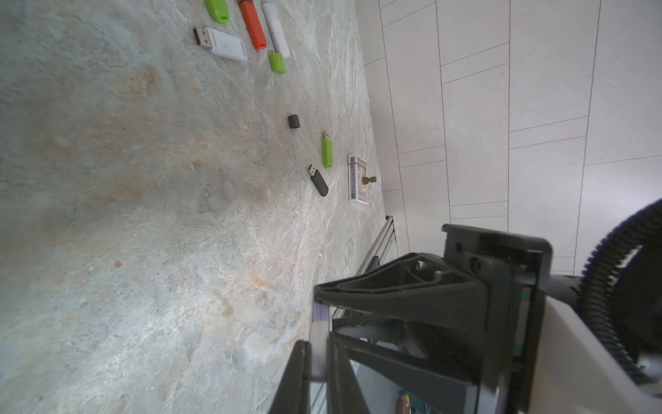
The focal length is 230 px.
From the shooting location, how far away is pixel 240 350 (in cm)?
21.5

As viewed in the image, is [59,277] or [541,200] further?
[541,200]

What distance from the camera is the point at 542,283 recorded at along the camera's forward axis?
0.107 m

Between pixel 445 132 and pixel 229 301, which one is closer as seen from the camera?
pixel 229 301

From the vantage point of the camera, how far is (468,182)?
61.6 centimetres

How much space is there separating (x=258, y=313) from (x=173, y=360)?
0.081 meters

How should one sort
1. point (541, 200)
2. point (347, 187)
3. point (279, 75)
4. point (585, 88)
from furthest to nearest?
point (541, 200)
point (585, 88)
point (347, 187)
point (279, 75)

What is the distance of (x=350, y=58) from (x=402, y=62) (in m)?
0.173

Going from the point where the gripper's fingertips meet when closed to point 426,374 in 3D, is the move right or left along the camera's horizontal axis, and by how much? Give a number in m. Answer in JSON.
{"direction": "right", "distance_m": 0.051}

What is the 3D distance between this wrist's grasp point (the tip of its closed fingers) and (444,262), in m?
0.088

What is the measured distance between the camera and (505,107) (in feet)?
1.745

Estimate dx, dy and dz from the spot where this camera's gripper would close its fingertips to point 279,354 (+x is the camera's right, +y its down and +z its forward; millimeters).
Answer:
(-47, 93, 164)

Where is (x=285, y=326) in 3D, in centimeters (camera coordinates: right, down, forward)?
(-4.2, 12.0, 27.0)

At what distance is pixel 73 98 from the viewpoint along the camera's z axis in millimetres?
125

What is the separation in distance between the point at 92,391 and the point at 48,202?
3.87 inches

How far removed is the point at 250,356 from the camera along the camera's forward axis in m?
0.224

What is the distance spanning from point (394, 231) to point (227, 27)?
655 millimetres

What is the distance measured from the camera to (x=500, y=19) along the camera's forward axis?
1.588ft

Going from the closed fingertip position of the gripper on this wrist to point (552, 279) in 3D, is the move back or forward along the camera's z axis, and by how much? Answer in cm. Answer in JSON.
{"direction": "forward", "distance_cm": 2.5}

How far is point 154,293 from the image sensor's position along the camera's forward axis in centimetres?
15.5

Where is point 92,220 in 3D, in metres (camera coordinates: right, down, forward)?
(-0.129, 0.002, 0.130)

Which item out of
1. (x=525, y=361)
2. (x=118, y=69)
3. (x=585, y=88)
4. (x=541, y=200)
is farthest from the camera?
(x=541, y=200)

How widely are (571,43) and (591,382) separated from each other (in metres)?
0.672

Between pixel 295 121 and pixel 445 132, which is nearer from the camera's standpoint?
pixel 295 121

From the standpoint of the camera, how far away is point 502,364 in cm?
10.8

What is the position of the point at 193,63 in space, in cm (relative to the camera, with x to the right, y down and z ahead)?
(-10.3, -11.6, 18.6)

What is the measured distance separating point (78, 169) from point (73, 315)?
0.241 feet
